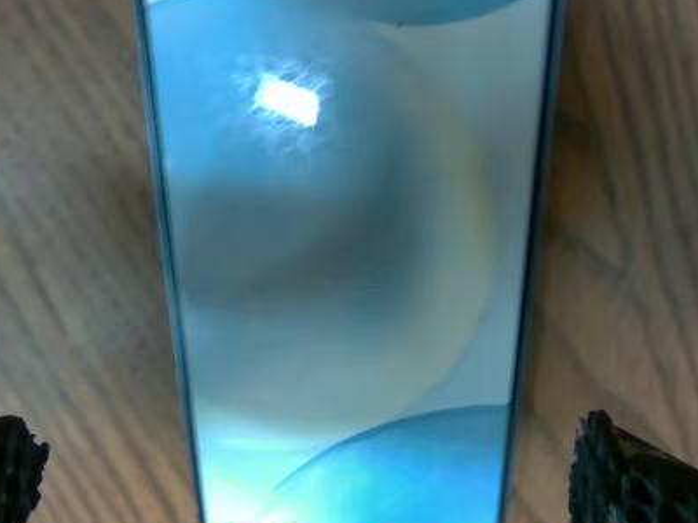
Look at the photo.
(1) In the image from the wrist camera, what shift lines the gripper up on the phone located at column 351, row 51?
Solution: 0.8 cm right and 5.9 cm up
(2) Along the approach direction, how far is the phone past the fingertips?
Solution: 3.7 cm
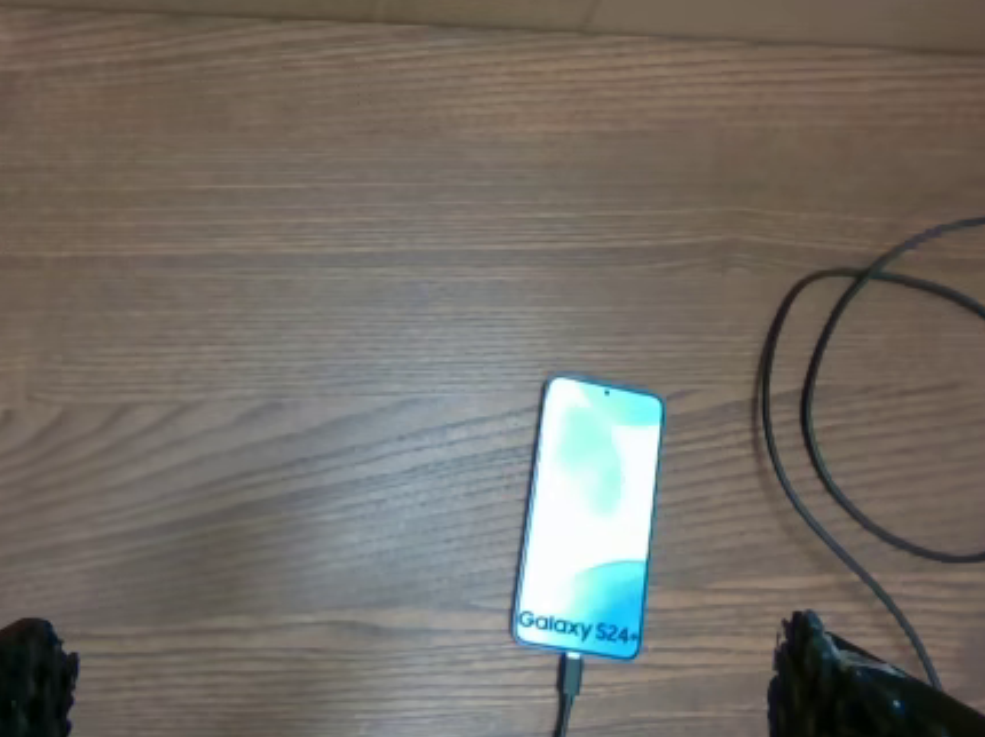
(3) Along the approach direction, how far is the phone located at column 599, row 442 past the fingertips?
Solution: 31.8 cm
